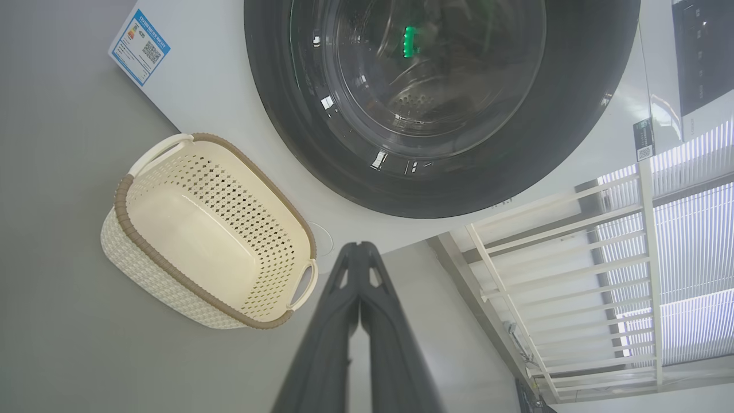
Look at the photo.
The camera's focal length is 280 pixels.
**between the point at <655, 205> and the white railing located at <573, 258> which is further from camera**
the white railing located at <573, 258>

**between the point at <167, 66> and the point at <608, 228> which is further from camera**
the point at <608, 228>

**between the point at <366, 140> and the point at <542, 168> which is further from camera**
the point at <366, 140>

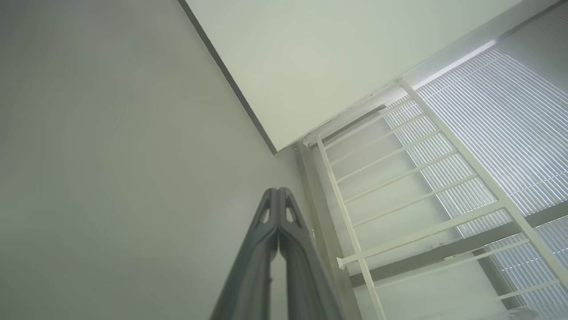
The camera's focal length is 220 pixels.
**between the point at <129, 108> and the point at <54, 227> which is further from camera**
the point at <129, 108>

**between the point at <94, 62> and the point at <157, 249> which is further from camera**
the point at <94, 62>

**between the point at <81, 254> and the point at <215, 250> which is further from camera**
the point at <215, 250>

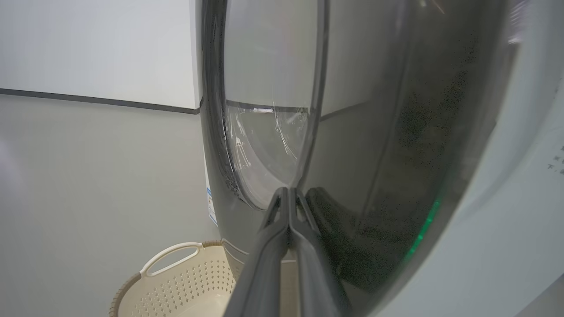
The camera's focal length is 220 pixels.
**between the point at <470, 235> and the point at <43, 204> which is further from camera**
the point at <43, 204>

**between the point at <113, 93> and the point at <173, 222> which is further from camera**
the point at <113, 93>

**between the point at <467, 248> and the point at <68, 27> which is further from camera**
the point at <68, 27>

